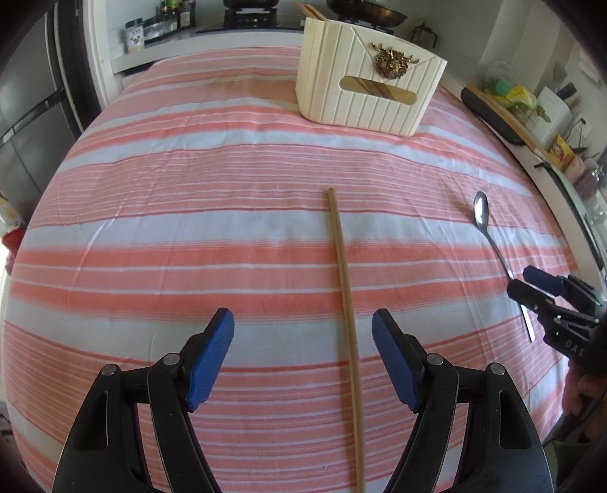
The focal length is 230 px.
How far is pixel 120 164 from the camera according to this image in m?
0.18

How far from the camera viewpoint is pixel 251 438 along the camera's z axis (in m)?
0.09

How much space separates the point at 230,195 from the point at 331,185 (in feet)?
0.27

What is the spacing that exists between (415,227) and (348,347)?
116mm

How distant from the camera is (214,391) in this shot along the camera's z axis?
0.343 ft

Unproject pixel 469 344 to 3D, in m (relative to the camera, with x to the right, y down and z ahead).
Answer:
(0.128, 0.071, 0.134)

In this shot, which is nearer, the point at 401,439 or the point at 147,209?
the point at 401,439

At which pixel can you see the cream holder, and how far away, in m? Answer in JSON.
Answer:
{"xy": [366, 90], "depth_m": 0.206}

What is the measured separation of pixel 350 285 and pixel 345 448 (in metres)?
0.10

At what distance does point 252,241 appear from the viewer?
6.09 inches

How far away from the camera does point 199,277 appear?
0.448 feet

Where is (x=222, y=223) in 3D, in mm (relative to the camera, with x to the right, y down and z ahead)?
(-56, -20, 159)

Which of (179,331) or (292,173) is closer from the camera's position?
(179,331)

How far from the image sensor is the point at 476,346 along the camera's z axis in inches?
5.26

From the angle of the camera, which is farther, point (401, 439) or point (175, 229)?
point (175, 229)

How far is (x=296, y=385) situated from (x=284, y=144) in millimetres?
202

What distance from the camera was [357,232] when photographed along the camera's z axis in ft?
0.56

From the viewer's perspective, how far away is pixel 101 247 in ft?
0.44
